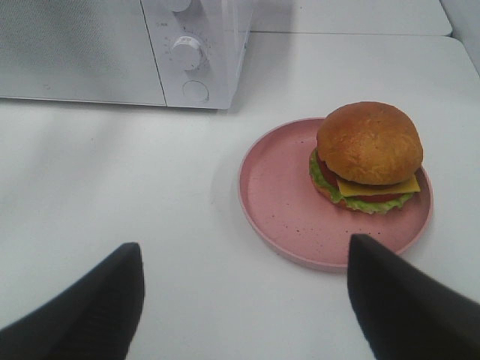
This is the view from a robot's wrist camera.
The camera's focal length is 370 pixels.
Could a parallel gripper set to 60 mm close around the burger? no
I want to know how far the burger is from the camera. 365 mm
